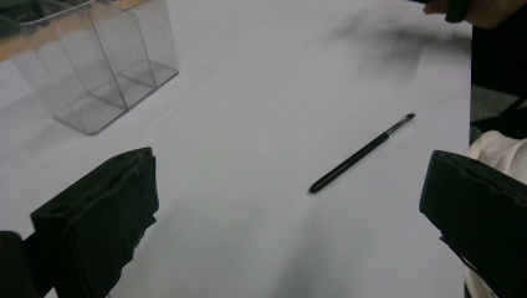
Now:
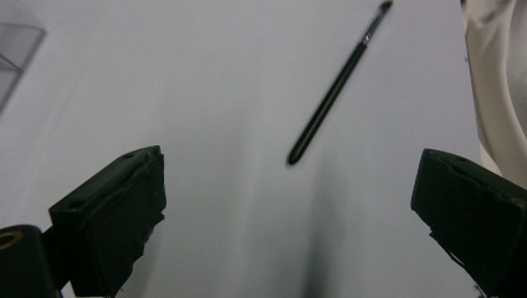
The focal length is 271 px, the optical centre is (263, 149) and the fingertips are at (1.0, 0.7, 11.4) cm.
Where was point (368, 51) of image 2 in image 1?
[389, 141]
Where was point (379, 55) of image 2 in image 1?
[397, 145]
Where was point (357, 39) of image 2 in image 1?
[382, 131]
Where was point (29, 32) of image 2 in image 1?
[169, 71]
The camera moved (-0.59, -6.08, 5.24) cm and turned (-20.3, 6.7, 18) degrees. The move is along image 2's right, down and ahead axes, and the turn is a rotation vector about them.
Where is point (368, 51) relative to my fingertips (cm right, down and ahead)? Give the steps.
Match in image 1: (389, 141)
Lens distortion: small
Without the rotation = (389, 141) rotated by (20.3, -6.7, -18) degrees = (338, 7)
Shift in y = 7 - 51 = -44 px
Pixels from centre = 7 - 149 = -142 px
Depth = (focal length · move down - pixels from centre · move ahead) / shift = (271 · (-6.08) - (-142) · 5.24) / (-44) = (-1647.68 - (-744.08)) / (-44) = -903.6 / (-44) = 20.5 cm
Right of the camera = (x - centre x) · depth / focal length = (368 - 263) · 20.5 / 271 = 7.9 cm
Down from the camera = (y - centre y) · depth / focal length = (51 - 149) · 20.5 / 271 = -7.4 cm
From the fingertips = (right, down, depth) - fingertips = (7.9, -7.4, 20.5) - (1.0, 0.7, 11.4) = (6.9, -8.1, 9.1) cm
Between the fingers? no
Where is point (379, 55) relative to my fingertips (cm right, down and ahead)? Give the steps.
Match in image 1: (397, 145)
Lens distortion: small
Without the rotation = (397, 145) rotated by (20.3, -6.7, -18) degrees = (347, 9)
Shift in y = 9 - 55 = -46 px
Pixels from centre = 9 - 149 = -140 px
Depth = (focal length · move down - pixels from centre · move ahead) / shift = (271 · (-6.08) - (-140) · 5.24) / (-46) = (-1647.68 - (-733.6)) / (-46) = -914.08 / (-46) = 19.9 cm
Right of the camera = (x - centre x) · depth / focal length = (379 - 263) · 19.9 / 271 = 8.5 cm
Down from the camera = (y - centre y) · depth / focal length = (55 - 149) · 19.9 / 271 = -6.9 cm
From the fingertips = (right, down, depth) - fingertips = (8.5, -6.9, 19.9) - (1.0, 0.7, 11.4) = (7.5, -7.6, 8.5) cm
Between the fingers? no
